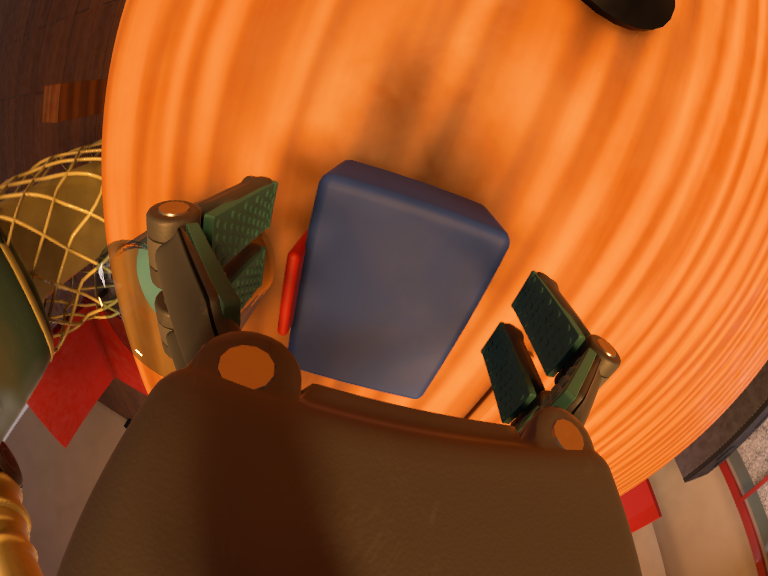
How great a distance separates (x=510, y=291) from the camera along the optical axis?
201 mm

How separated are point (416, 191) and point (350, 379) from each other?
0.372 feet

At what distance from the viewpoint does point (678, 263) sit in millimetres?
175

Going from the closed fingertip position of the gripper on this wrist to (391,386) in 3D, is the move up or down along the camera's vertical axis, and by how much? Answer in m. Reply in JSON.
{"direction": "down", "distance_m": 0.065}

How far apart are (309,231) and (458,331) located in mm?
89

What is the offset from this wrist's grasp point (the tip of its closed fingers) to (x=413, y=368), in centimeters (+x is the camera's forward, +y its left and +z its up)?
(3.9, -1.3, -5.1)

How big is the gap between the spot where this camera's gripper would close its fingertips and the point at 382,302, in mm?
21

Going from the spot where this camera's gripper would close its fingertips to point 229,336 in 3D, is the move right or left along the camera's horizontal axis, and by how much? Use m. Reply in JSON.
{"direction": "left", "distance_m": 0.027}

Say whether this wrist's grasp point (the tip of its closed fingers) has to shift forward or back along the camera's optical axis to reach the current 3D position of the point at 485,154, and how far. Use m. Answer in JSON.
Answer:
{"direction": "forward", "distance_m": 0.026}

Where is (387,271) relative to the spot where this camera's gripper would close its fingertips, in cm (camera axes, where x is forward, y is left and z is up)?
(0.8, 0.2, 0.2)

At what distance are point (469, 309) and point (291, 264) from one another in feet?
0.284

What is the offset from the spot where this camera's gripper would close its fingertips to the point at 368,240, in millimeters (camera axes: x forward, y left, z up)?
(0, 11, 15)

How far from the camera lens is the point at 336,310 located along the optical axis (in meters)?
0.150

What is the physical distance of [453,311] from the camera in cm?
14.6

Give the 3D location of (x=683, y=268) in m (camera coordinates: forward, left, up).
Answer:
(0.177, -0.268, 0.017)

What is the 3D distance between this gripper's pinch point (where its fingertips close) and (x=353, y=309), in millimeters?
32

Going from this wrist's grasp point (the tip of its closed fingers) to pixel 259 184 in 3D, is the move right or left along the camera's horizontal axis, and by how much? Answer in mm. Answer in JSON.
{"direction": "left", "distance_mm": 49}

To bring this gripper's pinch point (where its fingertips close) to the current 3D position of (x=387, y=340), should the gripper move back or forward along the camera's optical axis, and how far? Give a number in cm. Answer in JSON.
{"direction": "forward", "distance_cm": 2.9}

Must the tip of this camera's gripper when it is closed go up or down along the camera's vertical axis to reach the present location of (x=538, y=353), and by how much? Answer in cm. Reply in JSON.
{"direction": "down", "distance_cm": 3.0}

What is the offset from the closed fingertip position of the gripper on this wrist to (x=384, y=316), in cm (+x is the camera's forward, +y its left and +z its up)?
(2.1, 0.4, -1.9)
